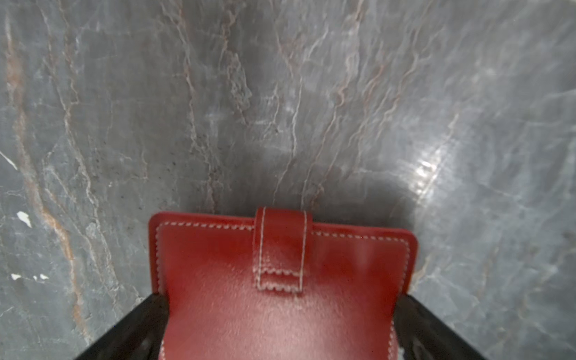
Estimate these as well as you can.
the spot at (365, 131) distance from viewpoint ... 9.3 centimeters.
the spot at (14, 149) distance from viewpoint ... 12.3 centimeters.
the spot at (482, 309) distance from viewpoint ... 10.6 centimeters.
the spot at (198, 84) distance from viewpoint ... 9.8 centimeters.
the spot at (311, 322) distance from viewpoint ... 9.6 centimeters.
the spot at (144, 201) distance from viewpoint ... 11.9 centimeters.
